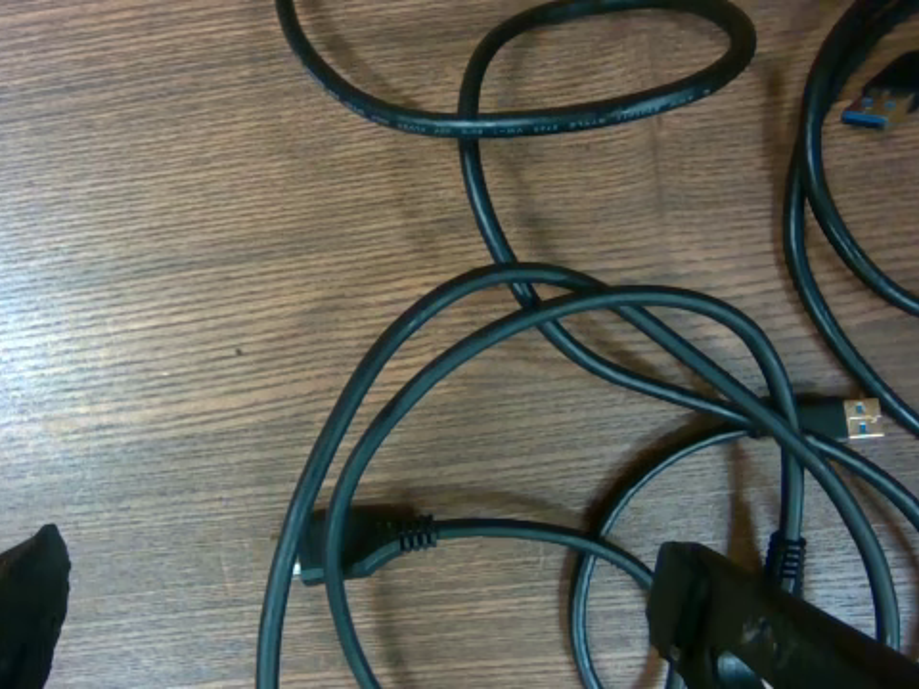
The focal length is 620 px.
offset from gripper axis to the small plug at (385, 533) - right 0.005 meters; down 0.066 meters
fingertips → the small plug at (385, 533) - 0.105 meters
